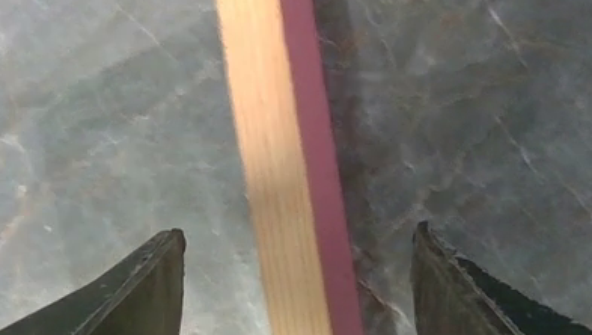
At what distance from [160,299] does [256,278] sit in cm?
5.2

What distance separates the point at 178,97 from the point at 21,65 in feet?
0.18

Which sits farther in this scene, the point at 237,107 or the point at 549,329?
the point at 237,107

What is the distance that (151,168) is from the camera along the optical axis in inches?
7.08

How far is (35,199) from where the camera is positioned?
7.78 inches

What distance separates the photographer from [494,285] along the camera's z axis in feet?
0.35

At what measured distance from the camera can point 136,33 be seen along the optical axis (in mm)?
177

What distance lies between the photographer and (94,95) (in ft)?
0.61

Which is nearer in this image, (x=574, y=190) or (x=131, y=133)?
(x=574, y=190)

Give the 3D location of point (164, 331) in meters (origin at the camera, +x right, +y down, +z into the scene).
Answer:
(-0.025, 0.031, 0.125)

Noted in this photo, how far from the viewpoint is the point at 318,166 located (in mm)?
149

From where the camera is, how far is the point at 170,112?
0.17m

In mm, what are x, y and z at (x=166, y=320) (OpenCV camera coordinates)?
(-25, 30, 127)

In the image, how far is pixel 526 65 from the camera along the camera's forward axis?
140mm

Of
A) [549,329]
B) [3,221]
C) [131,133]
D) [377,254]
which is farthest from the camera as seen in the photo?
[3,221]

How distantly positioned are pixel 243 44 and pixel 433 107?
45mm

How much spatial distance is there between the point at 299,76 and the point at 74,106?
0.254 feet

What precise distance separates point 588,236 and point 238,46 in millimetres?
87

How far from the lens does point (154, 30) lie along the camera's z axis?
0.572ft

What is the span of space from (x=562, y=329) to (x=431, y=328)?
1.53 inches

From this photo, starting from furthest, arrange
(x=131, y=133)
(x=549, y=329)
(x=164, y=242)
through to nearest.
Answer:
1. (x=131, y=133)
2. (x=164, y=242)
3. (x=549, y=329)

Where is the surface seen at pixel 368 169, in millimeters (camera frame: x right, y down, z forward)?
(17, 1, 156)

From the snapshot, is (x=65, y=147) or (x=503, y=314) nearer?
(x=503, y=314)
